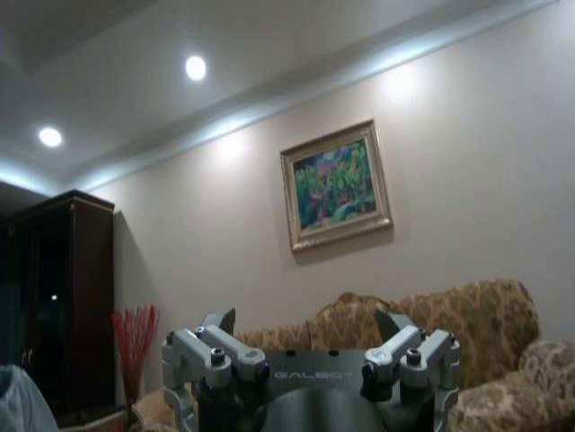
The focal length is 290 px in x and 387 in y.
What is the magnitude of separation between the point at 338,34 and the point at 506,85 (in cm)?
126.4

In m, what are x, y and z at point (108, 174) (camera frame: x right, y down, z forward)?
(-1.941, -0.382, 3.114)

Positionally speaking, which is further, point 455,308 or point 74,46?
point 74,46

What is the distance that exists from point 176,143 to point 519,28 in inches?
116.36

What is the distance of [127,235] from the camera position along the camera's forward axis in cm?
291.7

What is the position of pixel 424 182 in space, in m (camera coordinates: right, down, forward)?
(1.009, -0.222, 2.180)

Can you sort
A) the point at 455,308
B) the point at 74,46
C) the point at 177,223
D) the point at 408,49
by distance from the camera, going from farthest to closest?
the point at 177,223
the point at 408,49
the point at 74,46
the point at 455,308

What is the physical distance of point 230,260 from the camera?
8.334 feet

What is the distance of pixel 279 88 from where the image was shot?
2.621 metres

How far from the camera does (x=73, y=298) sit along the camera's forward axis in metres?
2.442

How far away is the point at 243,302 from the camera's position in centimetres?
244.2

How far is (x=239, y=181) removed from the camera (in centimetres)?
263.5

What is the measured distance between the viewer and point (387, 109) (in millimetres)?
2339

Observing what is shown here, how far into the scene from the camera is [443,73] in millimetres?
2252

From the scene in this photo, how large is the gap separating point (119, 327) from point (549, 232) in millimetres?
3236

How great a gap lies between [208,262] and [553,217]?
2569mm

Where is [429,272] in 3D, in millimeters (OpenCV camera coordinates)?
(995, 270, 2081)

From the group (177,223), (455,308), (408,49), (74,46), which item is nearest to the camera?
(455,308)

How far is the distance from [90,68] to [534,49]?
128.34 inches

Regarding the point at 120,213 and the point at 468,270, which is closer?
the point at 468,270

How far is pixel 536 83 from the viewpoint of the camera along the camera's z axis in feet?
6.728

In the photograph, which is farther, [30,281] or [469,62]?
[30,281]

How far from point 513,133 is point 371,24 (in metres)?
1.196
